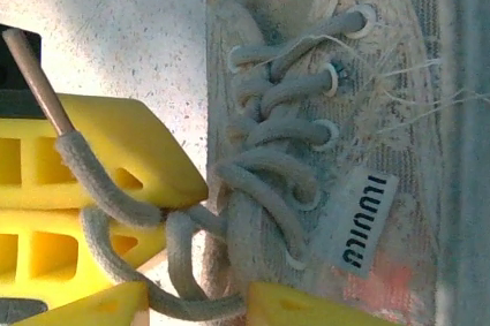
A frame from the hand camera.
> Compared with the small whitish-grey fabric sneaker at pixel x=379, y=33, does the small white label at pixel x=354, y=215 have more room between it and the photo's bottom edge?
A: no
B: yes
A
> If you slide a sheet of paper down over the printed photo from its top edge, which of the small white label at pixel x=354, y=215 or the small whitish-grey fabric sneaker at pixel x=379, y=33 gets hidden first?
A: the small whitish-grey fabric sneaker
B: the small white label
A
